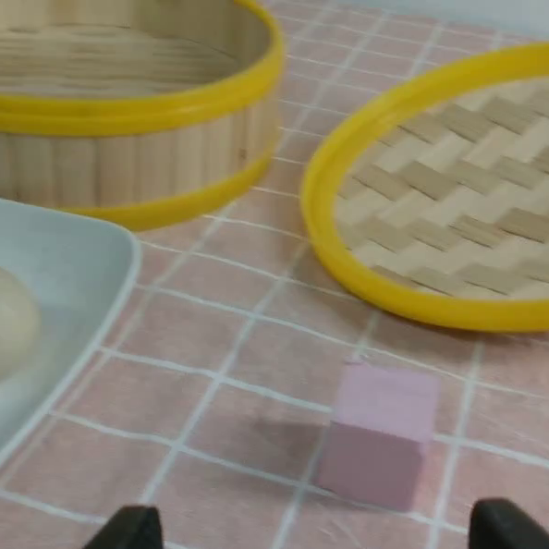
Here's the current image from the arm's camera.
[request] Of the two sideways gaps around the pink cube @ (388, 398), is the gap to the left border the larger one?
[reply] Yes
[request] If the camera rolled a half turn around its lens axis, which side of the image would the pink cube @ (388, 398) be on, left or right?
[reply] Left
